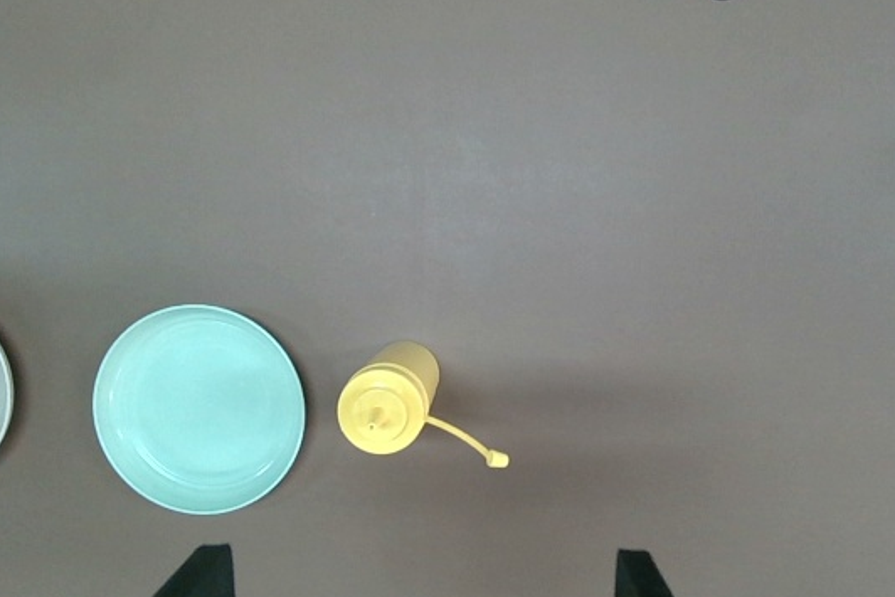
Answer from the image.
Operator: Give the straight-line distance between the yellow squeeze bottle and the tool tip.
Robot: 29.0 centimeters.
